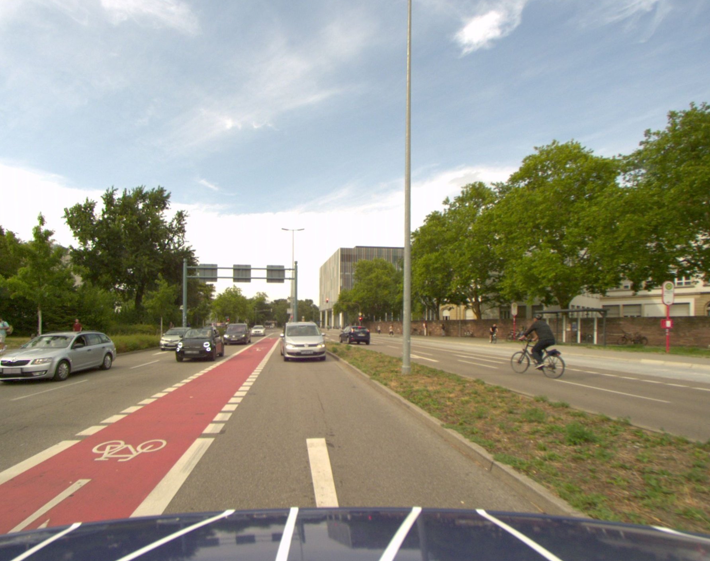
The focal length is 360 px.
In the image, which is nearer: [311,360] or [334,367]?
[334,367]

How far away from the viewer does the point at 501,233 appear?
3561 centimetres

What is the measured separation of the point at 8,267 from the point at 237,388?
114 ft

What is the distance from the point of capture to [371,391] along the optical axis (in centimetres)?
885

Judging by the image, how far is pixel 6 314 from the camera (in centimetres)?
2784

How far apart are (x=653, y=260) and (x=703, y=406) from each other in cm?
2691

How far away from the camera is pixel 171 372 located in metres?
11.9

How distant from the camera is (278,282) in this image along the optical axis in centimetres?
3541

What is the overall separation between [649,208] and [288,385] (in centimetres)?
2813

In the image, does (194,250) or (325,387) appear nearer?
(325,387)

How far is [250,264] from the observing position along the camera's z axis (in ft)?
115

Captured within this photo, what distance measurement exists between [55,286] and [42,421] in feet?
31.4

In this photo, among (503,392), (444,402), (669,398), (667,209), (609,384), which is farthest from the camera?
(667,209)

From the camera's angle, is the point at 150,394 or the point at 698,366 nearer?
the point at 150,394

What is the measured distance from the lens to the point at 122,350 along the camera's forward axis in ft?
58.7

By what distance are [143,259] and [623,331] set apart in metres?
45.8

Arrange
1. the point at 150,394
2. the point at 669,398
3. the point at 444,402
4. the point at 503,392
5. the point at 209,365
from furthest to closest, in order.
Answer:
the point at 209,365 > the point at 669,398 > the point at 503,392 > the point at 150,394 > the point at 444,402

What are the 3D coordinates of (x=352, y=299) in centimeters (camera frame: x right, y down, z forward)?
(-89, 388, 7307)

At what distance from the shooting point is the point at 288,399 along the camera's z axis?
26.0ft

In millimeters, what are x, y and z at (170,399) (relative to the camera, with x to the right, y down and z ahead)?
(-4267, 2725, 7547)

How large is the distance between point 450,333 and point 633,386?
126 feet

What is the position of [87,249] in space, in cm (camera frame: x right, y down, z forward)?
(-2873, -352, 3547)

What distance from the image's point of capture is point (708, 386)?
12.8 meters
